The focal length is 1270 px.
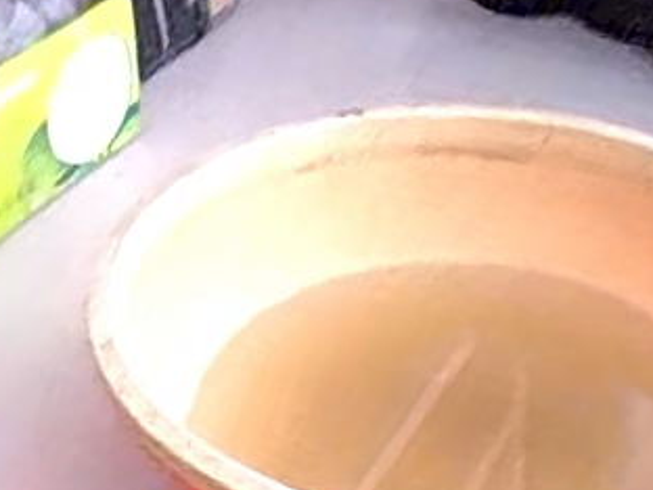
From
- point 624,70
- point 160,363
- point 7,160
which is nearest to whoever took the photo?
point 160,363

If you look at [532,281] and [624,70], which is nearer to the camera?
[532,281]

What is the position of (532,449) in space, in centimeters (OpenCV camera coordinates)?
(13.0, 12.9, 80.0)

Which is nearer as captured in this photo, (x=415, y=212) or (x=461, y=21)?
(x=415, y=212)

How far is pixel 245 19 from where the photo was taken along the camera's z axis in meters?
1.27

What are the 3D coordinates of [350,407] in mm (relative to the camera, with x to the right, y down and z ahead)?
(16, 105, 817)

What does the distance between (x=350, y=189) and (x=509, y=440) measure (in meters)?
0.19

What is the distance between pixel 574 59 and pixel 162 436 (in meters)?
0.81

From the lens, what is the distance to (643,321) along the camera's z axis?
2.501ft

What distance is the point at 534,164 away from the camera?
776 millimetres

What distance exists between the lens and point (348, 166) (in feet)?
2.57

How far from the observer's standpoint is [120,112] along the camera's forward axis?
102.8 centimetres

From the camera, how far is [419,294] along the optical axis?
0.80 meters

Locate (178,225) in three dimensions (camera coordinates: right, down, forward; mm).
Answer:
(-85, -11, 732)

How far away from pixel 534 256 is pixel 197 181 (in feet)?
0.71

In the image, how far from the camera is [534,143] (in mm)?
771

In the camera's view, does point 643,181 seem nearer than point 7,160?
Yes

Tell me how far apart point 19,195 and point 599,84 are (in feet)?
1.92

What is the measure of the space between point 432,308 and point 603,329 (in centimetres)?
10.5

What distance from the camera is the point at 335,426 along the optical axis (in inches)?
32.20

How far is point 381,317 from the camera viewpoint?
0.80 m

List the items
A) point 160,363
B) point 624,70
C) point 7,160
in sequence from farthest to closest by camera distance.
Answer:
point 624,70, point 7,160, point 160,363

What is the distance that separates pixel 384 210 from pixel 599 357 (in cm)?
15.9
